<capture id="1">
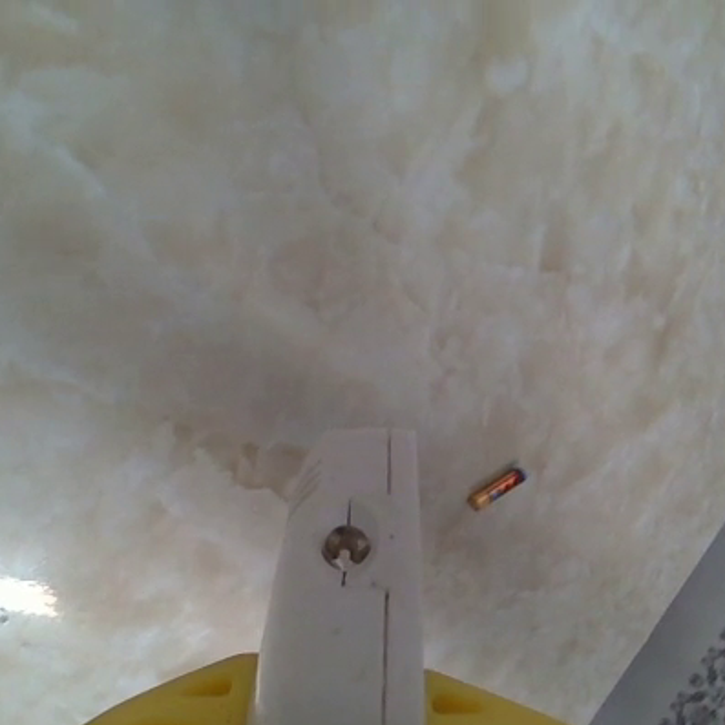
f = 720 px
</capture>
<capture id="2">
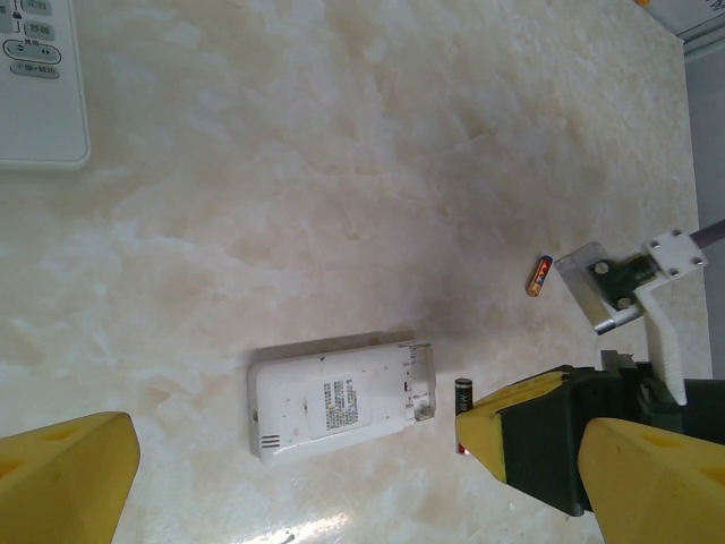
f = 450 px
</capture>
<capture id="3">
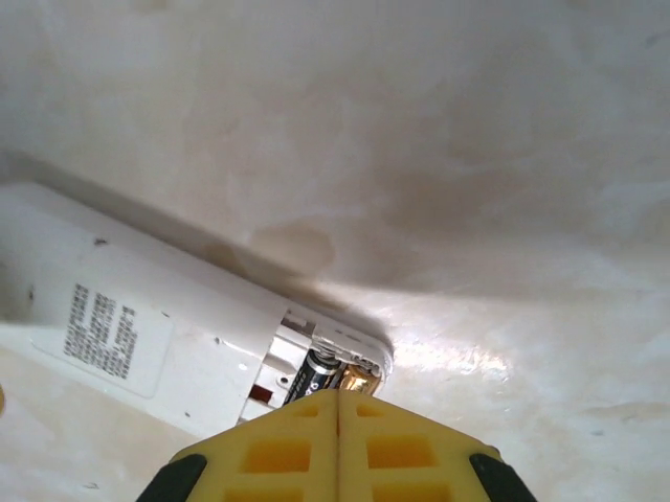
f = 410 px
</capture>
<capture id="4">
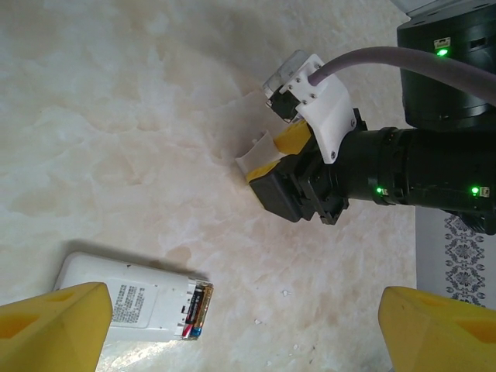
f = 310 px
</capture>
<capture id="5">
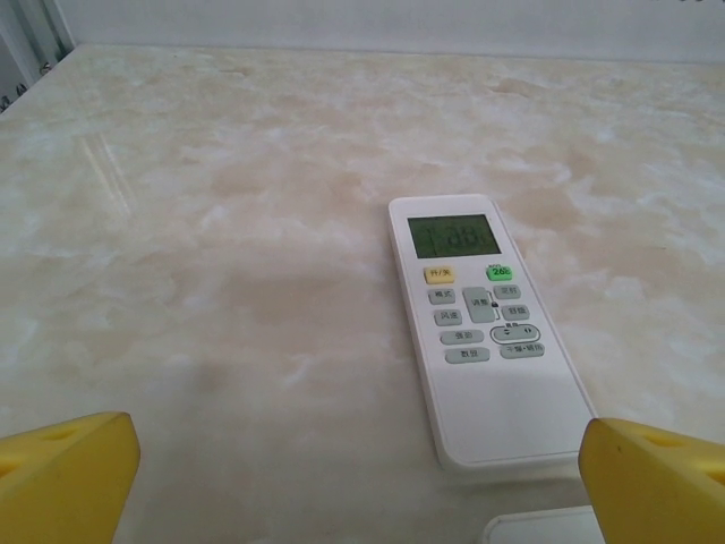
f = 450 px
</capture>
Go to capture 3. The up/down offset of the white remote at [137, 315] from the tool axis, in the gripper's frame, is 0.007 m up.
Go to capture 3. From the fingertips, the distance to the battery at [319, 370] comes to 0.025 m.
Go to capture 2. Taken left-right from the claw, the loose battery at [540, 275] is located 0.159 m right.
